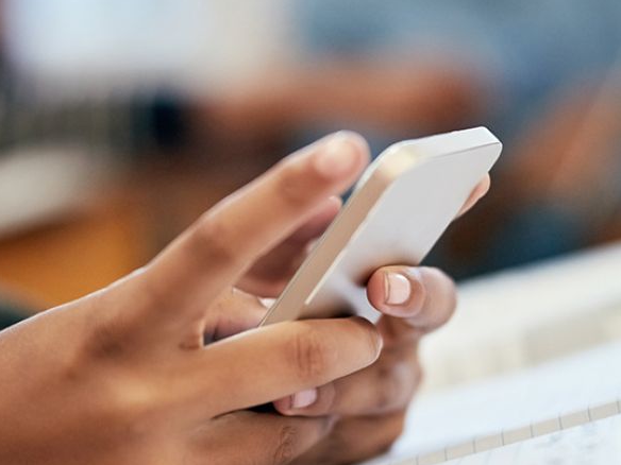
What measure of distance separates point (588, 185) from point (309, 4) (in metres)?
0.97

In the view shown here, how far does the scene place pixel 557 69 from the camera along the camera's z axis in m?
2.00

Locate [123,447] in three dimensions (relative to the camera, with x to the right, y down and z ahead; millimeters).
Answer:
(-51, 58, 364)

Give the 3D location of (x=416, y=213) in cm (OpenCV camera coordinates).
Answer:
(3, -1, 37)

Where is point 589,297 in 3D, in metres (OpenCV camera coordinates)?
(0.12, 0.03, 0.58)

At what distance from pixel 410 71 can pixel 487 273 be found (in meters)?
0.37

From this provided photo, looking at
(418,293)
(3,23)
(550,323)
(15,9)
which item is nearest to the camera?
(418,293)

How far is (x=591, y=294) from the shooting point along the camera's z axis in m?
0.59

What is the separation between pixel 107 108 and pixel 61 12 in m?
2.03

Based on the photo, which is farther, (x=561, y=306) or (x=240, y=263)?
(x=561, y=306)

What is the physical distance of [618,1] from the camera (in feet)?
6.89

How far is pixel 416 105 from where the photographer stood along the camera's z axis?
1594 mm

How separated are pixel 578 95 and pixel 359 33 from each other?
0.50 metres

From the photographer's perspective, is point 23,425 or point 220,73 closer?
point 23,425

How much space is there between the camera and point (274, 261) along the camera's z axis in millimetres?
508

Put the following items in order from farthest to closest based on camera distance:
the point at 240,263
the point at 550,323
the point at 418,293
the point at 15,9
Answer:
the point at 15,9
the point at 550,323
the point at 418,293
the point at 240,263

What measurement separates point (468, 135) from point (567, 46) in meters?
1.72

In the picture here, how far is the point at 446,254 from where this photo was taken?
1196 mm

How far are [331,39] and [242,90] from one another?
45 centimetres

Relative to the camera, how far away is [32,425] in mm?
364

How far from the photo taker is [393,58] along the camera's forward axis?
1.91m

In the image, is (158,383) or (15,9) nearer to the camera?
(158,383)

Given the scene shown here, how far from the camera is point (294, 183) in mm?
333
